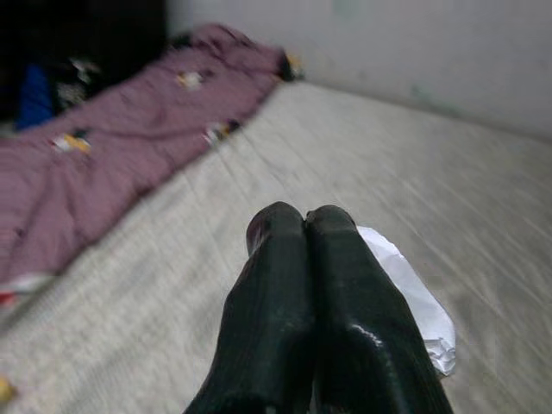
Which is the more distant of the grey mattress @ <535, 216> and the surface at <272, 78>? the surface at <272, 78>
Guess how far the surface at <286, 175> is from the lens. roughly 799 mm
From the camera's viewpoint, is the surface at <378, 223> closer in than the surface at <349, 162>? Write 1 for yes and 0 for no. 1
The surface at <73, 196> and the surface at <185, 96>: which is further from the camera? the surface at <185, 96>
Measure the straight-line distance from the surface at <378, 223> to the surface at <286, 175>. roughly 231 mm
